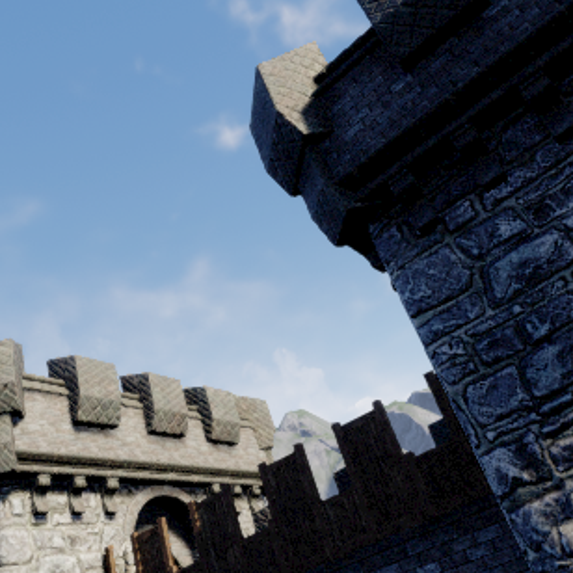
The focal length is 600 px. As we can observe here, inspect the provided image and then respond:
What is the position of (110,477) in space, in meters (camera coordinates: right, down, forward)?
(-4.56, 4.94, 14.97)

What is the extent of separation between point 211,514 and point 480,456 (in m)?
7.06

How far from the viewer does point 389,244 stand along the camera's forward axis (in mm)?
8785

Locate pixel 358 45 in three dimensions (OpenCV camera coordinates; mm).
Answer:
(1108, -3770, 9638)

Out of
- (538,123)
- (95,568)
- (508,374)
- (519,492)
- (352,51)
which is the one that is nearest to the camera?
(519,492)

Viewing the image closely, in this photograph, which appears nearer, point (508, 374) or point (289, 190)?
point (508, 374)

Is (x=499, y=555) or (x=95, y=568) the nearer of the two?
(x=499, y=555)

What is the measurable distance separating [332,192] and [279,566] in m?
7.02

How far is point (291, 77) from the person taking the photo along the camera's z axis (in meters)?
9.97

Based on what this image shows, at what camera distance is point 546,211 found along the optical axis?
7.57 meters

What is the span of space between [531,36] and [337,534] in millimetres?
8400

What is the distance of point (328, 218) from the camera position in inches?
365

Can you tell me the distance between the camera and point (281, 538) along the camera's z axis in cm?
1116

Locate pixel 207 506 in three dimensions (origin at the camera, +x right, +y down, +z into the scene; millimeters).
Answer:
(-1709, 4743, 12476)

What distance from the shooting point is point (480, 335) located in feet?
24.8

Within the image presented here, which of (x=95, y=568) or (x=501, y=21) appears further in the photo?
(x=95, y=568)

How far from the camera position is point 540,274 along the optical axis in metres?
7.37

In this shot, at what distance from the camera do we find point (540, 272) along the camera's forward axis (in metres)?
7.38

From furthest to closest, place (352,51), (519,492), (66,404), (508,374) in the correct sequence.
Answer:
1. (66,404)
2. (352,51)
3. (508,374)
4. (519,492)

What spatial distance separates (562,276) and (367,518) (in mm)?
5522

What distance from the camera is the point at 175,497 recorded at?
16.8 meters

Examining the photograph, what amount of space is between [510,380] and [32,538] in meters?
11.0

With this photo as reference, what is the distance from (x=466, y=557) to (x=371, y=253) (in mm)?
5123
